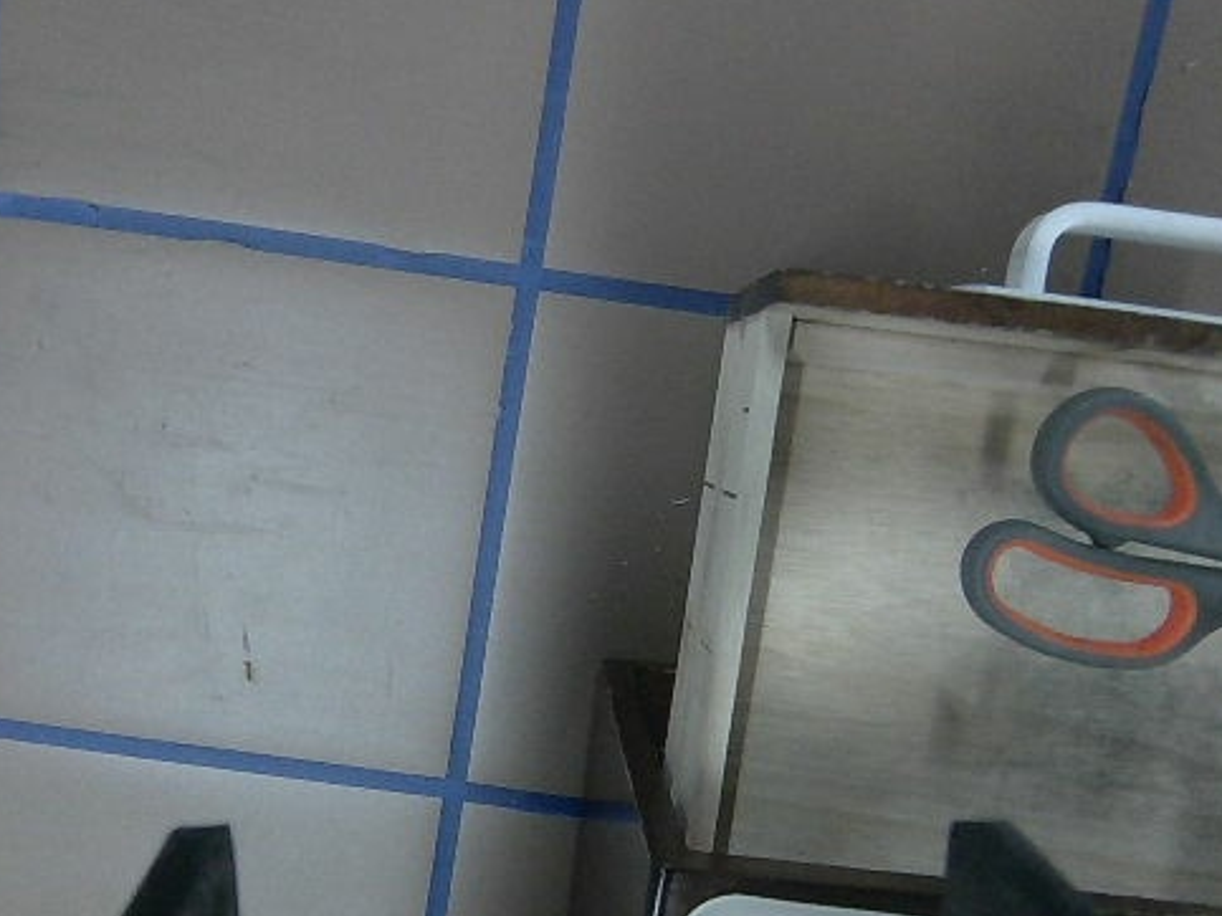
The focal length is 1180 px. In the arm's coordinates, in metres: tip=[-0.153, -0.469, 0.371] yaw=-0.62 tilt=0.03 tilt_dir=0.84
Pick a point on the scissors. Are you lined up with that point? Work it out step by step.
Scissors: pixel (1197, 519)
Where the gripper would land: (549, 484)
Offset right in the image ≈ 0.203 m
Offset up in the image ≈ 0.005 m, after correcting for the viewing angle (in raw pixels, the point is below the landing spot)
Image right, in the arm's axes = (cos(yaw), sin(yaw)) = (cos(-0.62), sin(-0.62)) = (0.814, -0.581)
Image up, in the arm's axes = (-sin(yaw), cos(yaw)) = (0.581, 0.814)
Move = offset right * image right + offset up * image up = 0.203 * (0.814, -0.581) + 0.005 * (0.581, 0.814) = (0.168, -0.114) m
Goal = tip + move = (-0.153, -0.469) + (0.168, -0.114) = (0.015, -0.583) m
Distance to move = sqrt(0.168^2 + (-0.114)^2) = 0.203 m
Lined up (within 0.02 m)? 0.203 >= 0.02, so no
